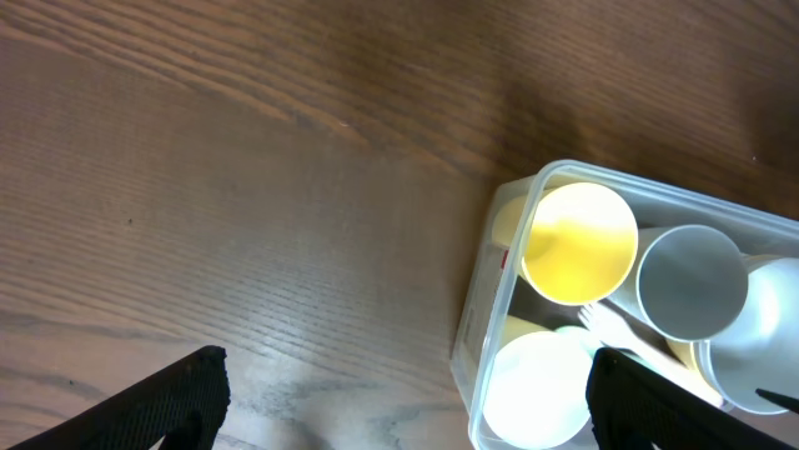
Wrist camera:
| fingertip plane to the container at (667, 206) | 0.168 meters. |
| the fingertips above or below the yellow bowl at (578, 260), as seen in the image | Below. |
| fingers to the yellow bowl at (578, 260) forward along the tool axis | 0.175 meters. |
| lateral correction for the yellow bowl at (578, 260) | Right. |
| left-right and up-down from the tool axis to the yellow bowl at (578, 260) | 0.124 meters to the right and 0.076 meters down. |
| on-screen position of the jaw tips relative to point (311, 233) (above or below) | Below. |
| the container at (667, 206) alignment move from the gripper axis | 0.171 meters to the right and 0.031 meters down. |
